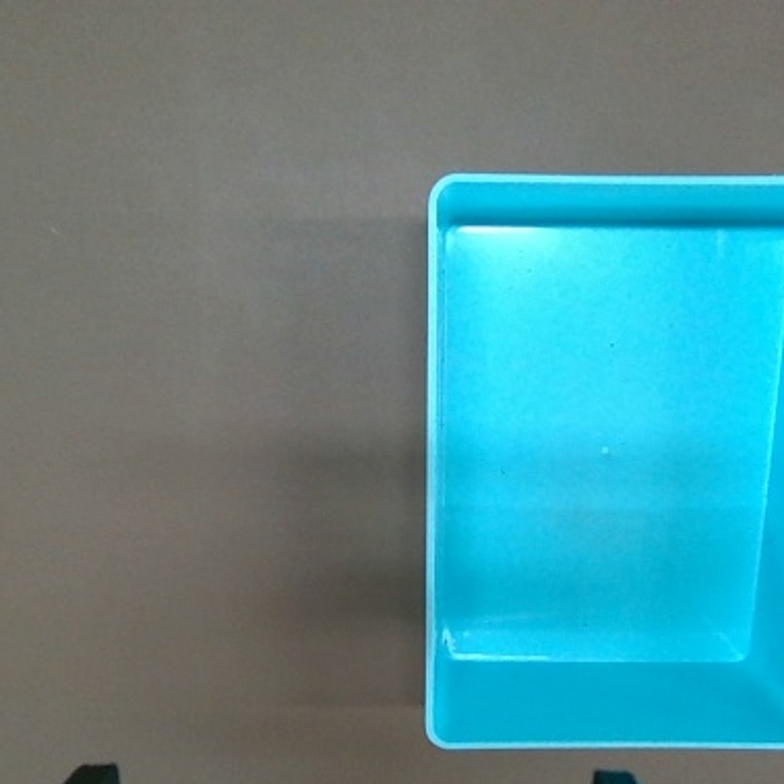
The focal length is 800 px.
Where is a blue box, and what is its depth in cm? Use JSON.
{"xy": [656, 350], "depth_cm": 51.5}
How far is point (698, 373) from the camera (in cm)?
51.8
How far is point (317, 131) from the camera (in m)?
0.486
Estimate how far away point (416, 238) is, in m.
0.500
